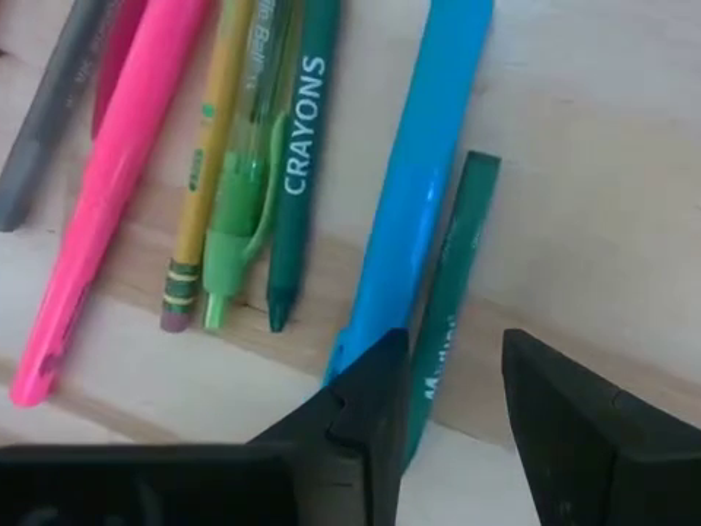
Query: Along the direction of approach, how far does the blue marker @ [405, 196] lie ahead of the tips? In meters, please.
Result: I'd say 0.01 m.
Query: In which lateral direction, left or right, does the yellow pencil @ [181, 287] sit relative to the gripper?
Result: For the yellow pencil @ [181, 287], it's left.
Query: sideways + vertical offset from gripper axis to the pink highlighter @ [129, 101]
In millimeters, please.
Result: Go 79 mm left and 53 mm up.
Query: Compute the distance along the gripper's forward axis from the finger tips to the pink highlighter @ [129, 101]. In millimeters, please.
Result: 25 mm forward.
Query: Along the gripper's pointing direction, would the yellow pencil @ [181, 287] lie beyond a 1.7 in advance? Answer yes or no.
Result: No
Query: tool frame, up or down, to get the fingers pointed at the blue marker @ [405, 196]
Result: Shift up.
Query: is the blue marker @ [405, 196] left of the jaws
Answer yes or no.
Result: Yes
